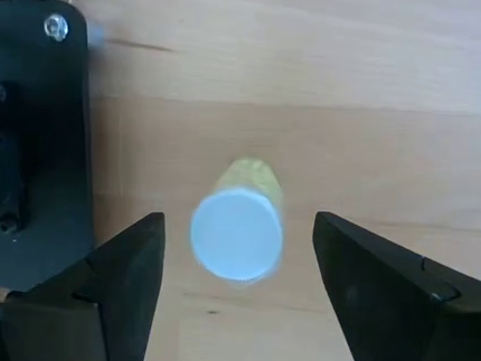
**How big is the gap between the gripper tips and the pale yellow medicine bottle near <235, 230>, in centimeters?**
0.9

